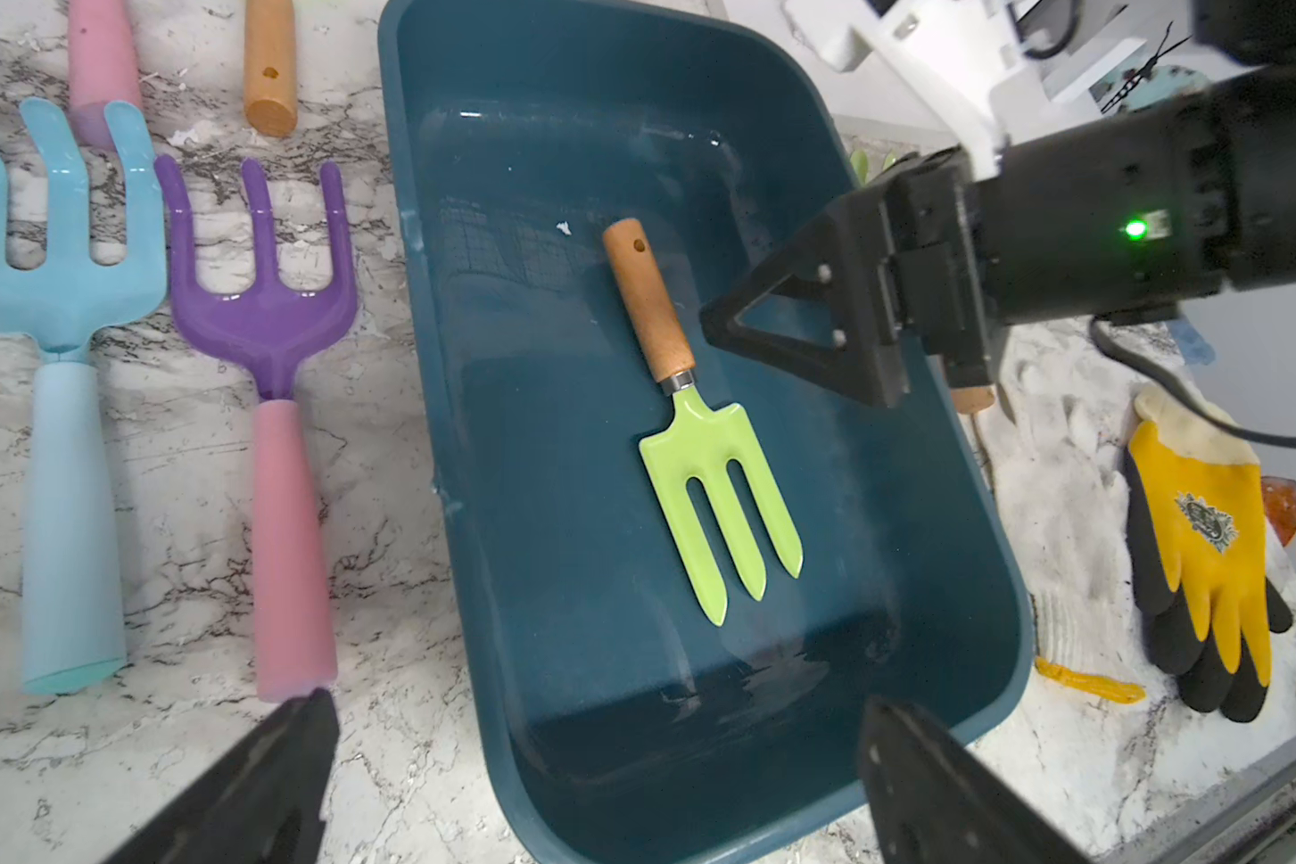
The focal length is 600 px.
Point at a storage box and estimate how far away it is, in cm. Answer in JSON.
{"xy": [435, 357], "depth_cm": 20.7}
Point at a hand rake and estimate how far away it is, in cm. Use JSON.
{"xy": [694, 431], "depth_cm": 31.1}
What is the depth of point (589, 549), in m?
0.27
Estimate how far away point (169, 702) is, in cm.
20.5
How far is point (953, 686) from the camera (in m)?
0.26
